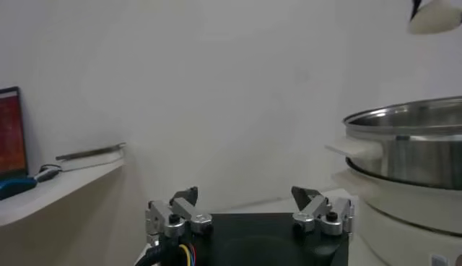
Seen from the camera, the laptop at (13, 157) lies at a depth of 651 mm.
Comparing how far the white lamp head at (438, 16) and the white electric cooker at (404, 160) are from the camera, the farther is the white lamp head.
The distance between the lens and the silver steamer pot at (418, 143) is 270 mm.
